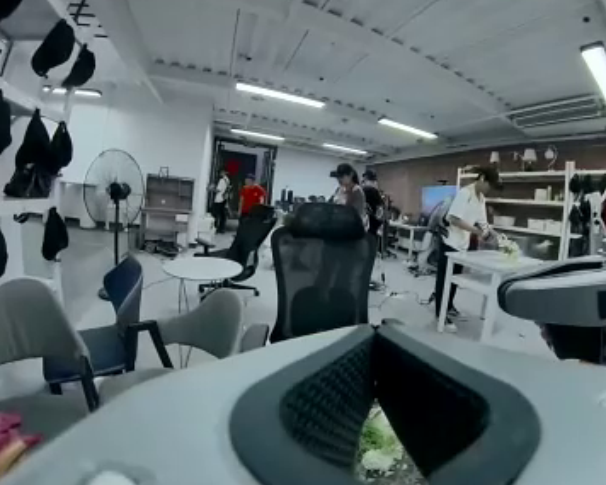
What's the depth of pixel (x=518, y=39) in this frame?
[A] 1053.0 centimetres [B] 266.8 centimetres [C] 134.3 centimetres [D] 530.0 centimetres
[C]
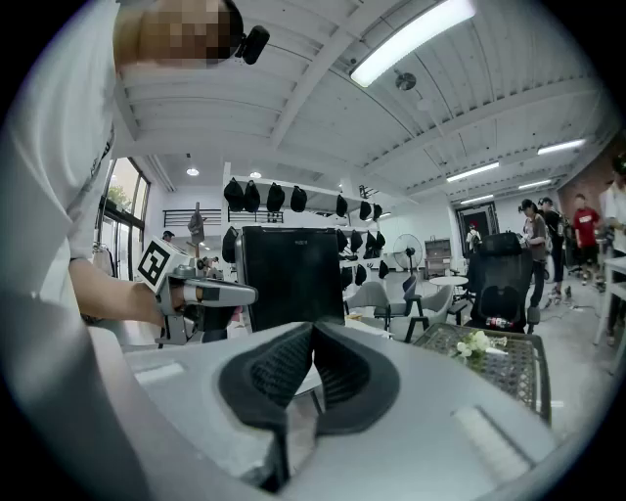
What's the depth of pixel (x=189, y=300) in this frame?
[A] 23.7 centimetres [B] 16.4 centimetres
[B]
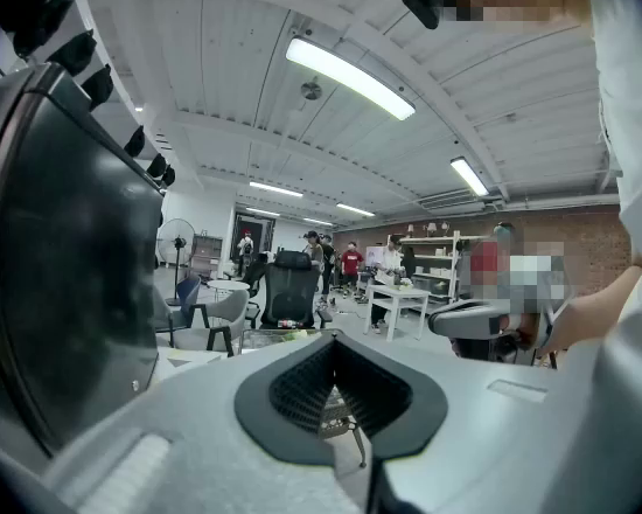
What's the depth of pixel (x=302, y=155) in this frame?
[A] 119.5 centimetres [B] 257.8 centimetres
[B]
